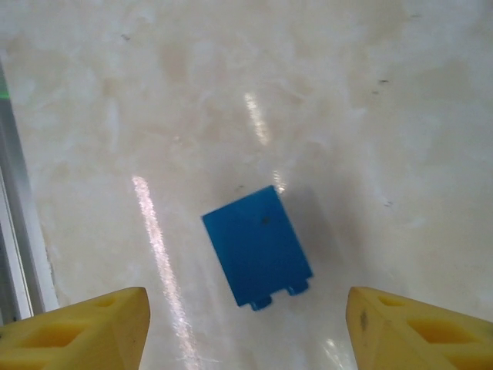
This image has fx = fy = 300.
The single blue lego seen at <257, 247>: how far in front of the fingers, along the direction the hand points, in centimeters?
2.6 centimeters
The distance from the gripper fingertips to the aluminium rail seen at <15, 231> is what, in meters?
0.143 meters
